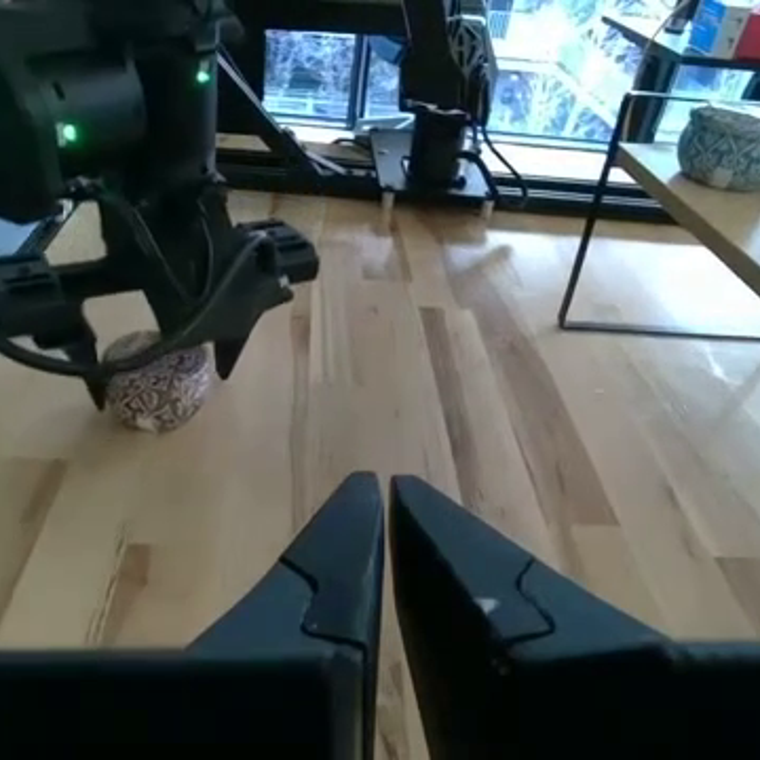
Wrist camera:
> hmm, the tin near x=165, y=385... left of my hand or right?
left
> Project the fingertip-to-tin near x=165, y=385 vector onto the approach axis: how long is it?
around 27.9 cm
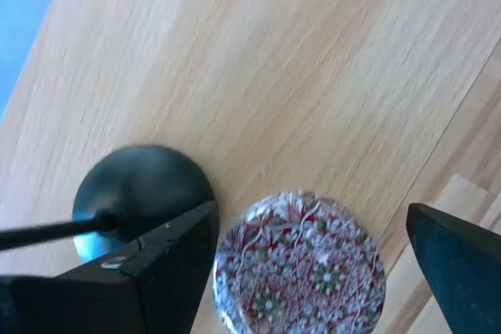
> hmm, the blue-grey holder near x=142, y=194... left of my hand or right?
left
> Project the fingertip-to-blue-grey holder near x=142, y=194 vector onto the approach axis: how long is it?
around 2.7 cm
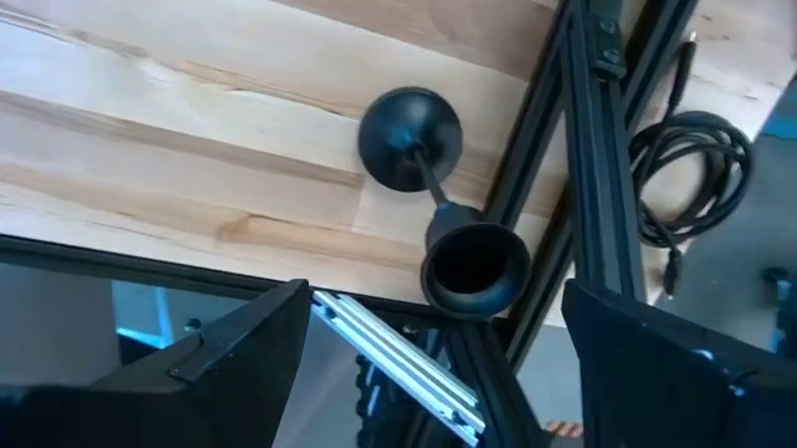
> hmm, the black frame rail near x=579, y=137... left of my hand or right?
right
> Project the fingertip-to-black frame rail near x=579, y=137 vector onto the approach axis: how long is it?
around 11.6 cm
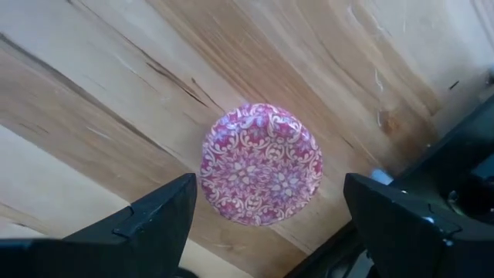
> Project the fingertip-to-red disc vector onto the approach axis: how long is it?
around 1.8 cm
